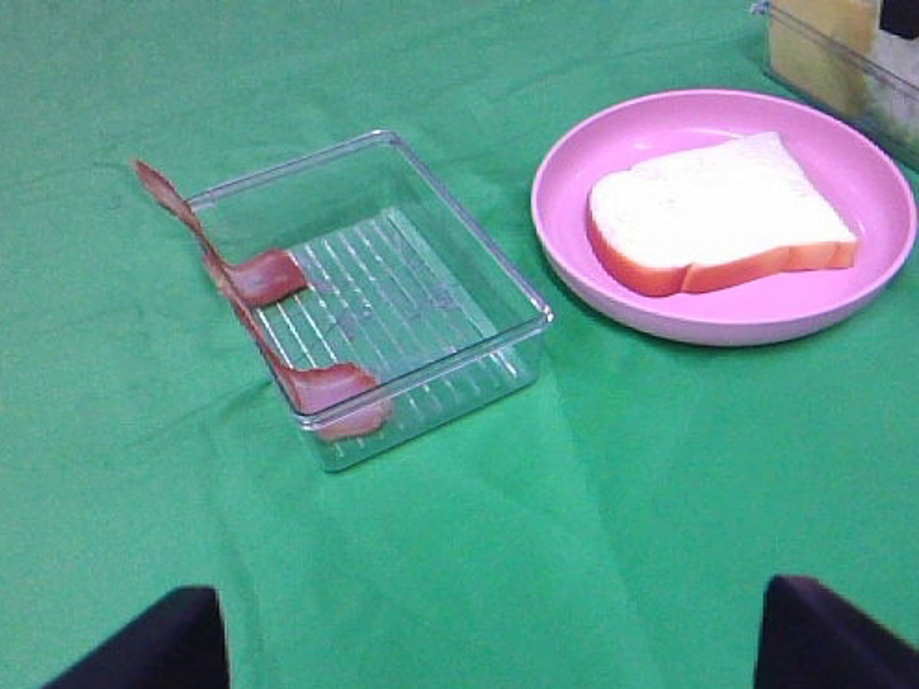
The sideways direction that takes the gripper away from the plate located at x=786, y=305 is left.
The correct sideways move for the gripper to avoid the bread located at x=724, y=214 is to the left.
